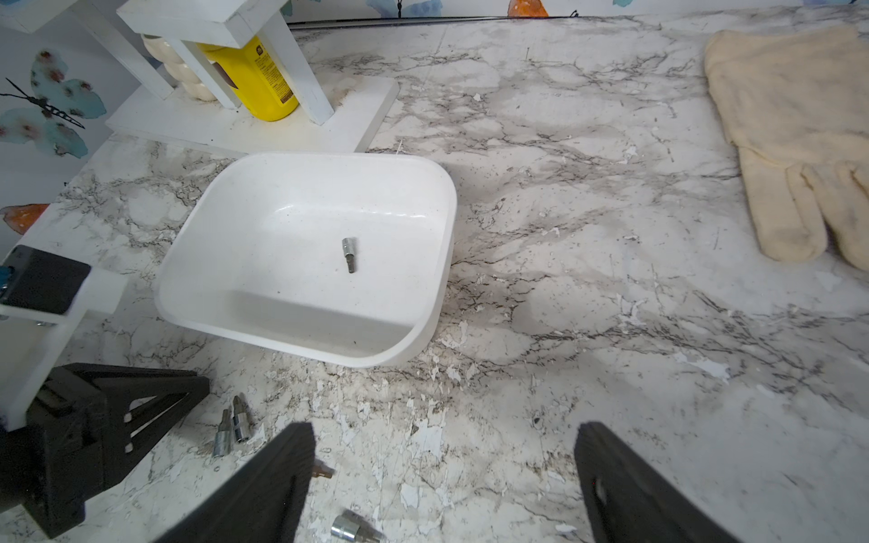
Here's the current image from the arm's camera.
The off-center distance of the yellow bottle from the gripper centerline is two hundred six millimetres left.
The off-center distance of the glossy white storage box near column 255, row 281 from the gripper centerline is one hundred eighty-eight millimetres left.
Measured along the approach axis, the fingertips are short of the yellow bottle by three hundred fourteen millimetres.
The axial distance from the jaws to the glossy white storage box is two hundred ten millimetres.
